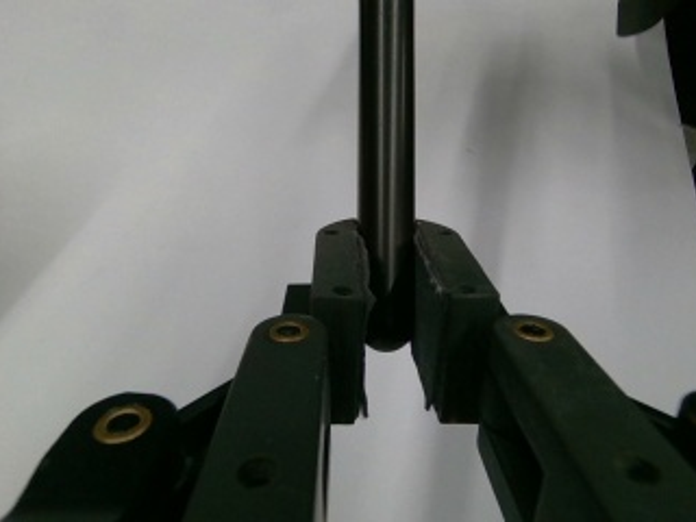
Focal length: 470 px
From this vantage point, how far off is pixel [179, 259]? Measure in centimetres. 19.0 cm
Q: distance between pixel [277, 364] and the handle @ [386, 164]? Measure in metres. 0.054 m
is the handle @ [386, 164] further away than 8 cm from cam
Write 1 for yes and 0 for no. 1
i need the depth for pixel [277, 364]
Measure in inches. 2.6 in
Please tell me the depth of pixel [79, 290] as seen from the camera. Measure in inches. 7.0 in
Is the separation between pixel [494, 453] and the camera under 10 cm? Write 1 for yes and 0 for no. 1
